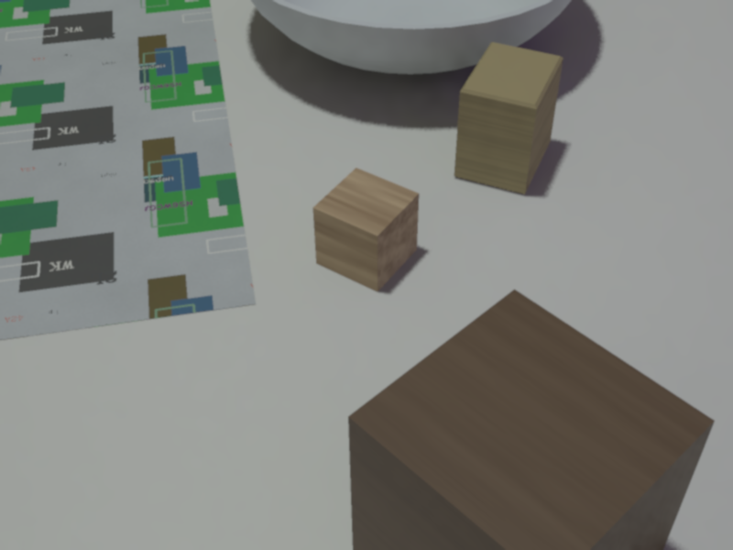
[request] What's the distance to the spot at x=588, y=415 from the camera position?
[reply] 216 mm.
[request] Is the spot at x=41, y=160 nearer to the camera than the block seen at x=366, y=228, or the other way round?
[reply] The block seen at x=366, y=228.
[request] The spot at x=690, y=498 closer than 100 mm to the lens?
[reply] No.
